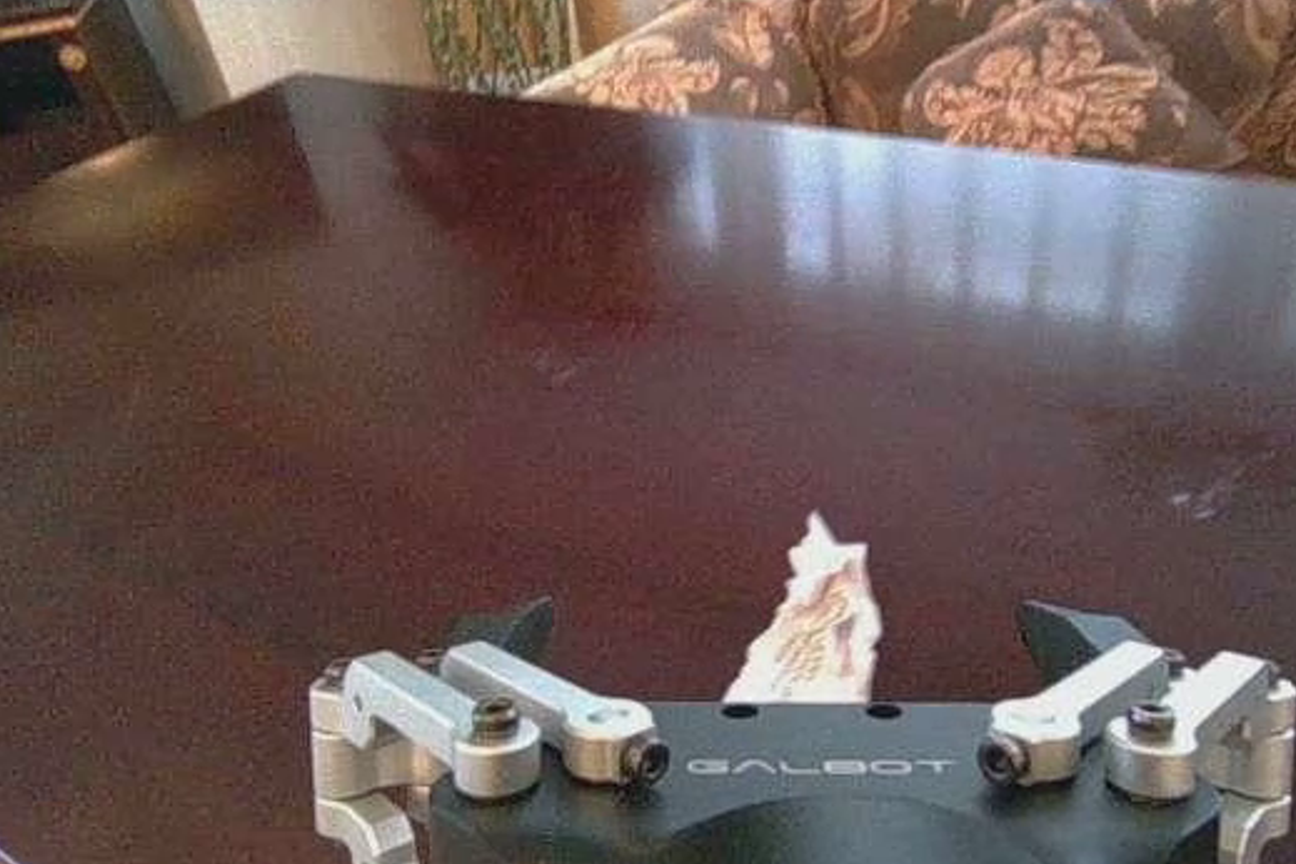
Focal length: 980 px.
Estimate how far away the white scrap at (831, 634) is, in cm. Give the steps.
Actual span ~ 3.0 cm
Endpoints: (776, 610), (878, 655)
Span in the image = sqrt((878 - 776)**2 + (655 - 610)**2) = 111 px
Depth = focal length * actual span / span in the image = 980 * 3.0 / 111 = 26.5 cm
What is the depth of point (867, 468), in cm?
30.7
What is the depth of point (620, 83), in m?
1.305
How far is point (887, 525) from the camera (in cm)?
28.6
